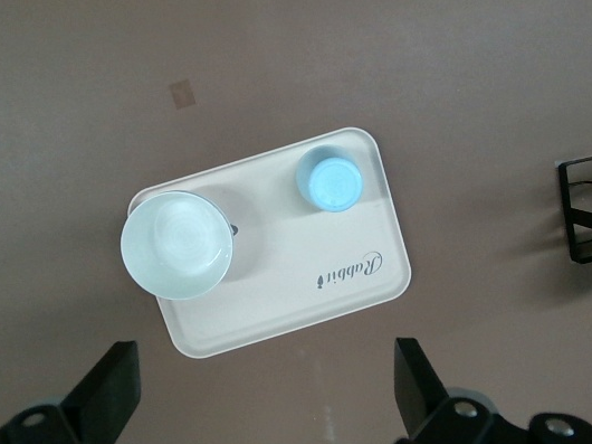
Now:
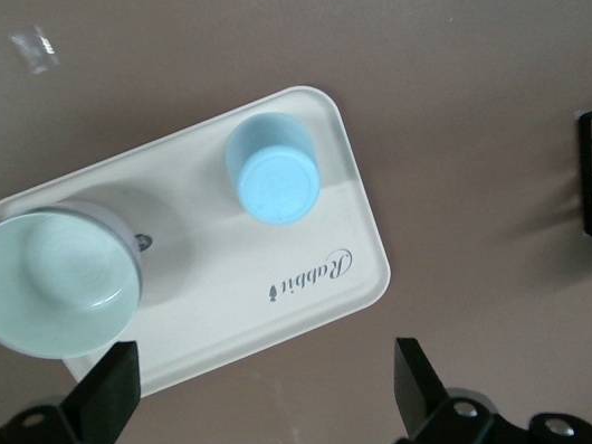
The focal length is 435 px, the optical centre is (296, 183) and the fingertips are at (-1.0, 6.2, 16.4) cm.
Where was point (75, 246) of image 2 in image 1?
[187, 226]
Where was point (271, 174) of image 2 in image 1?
[330, 175]
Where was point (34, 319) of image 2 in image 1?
[154, 274]
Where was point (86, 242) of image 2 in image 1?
[195, 223]
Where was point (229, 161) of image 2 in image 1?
[299, 174]
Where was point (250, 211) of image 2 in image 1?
[315, 202]
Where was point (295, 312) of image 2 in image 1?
[335, 299]
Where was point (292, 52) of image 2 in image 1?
[347, 104]
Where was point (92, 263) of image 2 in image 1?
[196, 240]
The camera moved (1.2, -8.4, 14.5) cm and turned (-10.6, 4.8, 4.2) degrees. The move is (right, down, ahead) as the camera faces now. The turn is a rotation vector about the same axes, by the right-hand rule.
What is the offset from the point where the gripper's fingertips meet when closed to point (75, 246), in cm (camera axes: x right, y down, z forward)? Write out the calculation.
In image 1: (187, 226)
Lens distortion: small
Without the rotation = (187, 226) rotated by (10.6, -4.8, -4.2) degrees = (148, 155)
Disparity in y = 155 − 246 = -91 px
Pixels from centre = 155 − 183 = -28 px
Depth = (focal length × move down − pixels from centre × move ahead) ÷ disparity = (435 × (-8.4) − (-28) × 14.5) ÷ (-91) = (-3654 − (-406)) ÷ (-91) = -3248 ÷ (-91) = 35.7 cm
Right of the camera ≈ -18.4 cm
Down from the camera ≈ 5.2 cm
From the fingertips = (right, down, depth) − fingertips = (-18.4, 5.2, 35.7) − (-1.0, 6.2, 16.4) = (-17.4, -1.0, 19.3) cm
Would closing now pinch that exact spot? no
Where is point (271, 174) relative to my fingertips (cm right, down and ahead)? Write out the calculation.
In image 1: (330, 175)
Lens distortion: small
Without the rotation = (330, 175) rotated by (10.6, -4.8, -4.2) degrees = (290, 92)
Disparity in y = 92 − 174 = -82 px
Pixels from centre = 92 − 183 = -91 px
Depth = (focal length × move down − pixels from centre × move ahead) ÷ disparity = (435 × (-8.4) − (-91) × 14.5) ÷ (-82) = (-3654 − (-1319.5)) ÷ (-82) = -2334.5 ÷ (-82) = 28.5 cm
Right of the camera = (x − centre x) × depth ÷ focal length = (271 − 296) × 28.5 ÷ 435 = -1.6 cm
Down from the camera = (y − centre y) × depth ÷ focal length = (174 − 183) × 28.5 ÷ 435 = -0.6 cm
From the fingertips = (right, down, depth) − fingertips = (-1.6, -0.6, 28.5) − (-1.0, 6.2, 16.4) = (-0.6, -6.8, 12.1) cm
Would closing now pinch that exact spot? no
